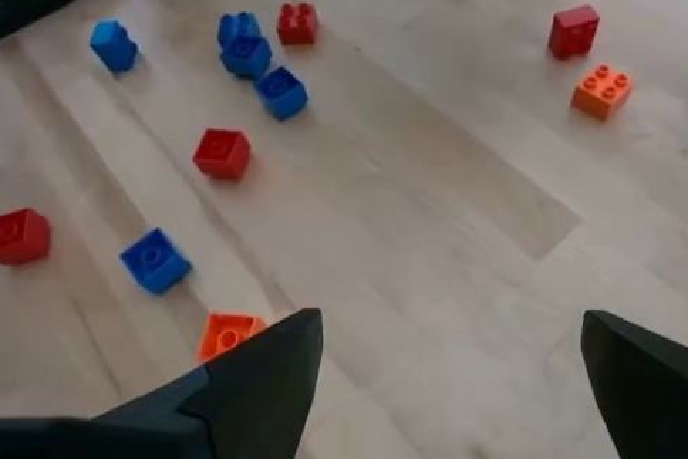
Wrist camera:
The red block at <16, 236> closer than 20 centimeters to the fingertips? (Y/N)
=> N.
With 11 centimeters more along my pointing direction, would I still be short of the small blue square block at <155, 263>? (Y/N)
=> Y.
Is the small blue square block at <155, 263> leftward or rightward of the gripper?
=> From what I can see, left.
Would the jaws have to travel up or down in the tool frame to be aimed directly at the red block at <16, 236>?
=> In the end effector's frame, pointing straight at the red block at <16, 236> requires the gripper to move down.
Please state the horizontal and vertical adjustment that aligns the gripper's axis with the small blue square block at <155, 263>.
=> Move the gripper 18.6 centimeters left and 6.6 centimeters down.
